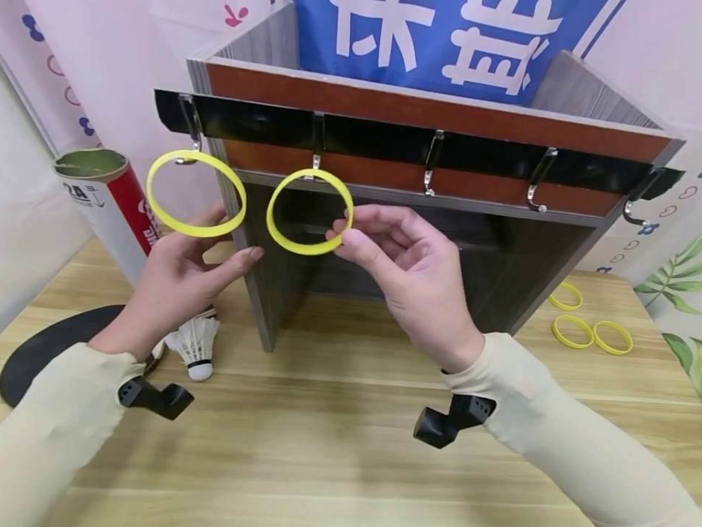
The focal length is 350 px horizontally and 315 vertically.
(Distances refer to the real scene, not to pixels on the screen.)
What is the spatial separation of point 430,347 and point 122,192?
0.40 meters

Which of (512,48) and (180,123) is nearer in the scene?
(180,123)

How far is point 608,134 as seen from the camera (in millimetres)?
216

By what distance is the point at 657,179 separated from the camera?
229 mm

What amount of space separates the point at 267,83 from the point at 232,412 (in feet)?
1.32

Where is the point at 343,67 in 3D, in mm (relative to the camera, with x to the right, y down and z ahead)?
(-8, -271, 444)

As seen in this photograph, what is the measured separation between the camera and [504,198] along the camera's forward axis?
0.27m

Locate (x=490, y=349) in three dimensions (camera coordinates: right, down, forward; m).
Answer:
(0.100, 0.069, 0.242)

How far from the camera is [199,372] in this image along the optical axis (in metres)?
0.47

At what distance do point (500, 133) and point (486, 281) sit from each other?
1.097ft

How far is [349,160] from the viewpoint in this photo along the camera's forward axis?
0.26 meters

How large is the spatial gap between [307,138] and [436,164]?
92mm

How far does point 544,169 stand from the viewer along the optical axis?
0.774ft

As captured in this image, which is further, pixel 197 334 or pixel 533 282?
pixel 197 334

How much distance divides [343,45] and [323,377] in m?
0.46

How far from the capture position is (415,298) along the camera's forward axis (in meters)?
0.24

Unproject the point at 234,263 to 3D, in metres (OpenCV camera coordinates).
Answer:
(-0.101, 0.000, 0.324)

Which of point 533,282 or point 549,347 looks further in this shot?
point 549,347

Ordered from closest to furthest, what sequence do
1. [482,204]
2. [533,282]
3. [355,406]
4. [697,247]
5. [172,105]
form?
1. [172,105]
2. [482,204]
3. [533,282]
4. [355,406]
5. [697,247]

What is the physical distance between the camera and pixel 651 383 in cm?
50.0

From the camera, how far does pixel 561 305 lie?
59.7 cm

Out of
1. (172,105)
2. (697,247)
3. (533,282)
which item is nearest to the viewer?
(172,105)

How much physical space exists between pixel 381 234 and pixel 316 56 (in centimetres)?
29.8
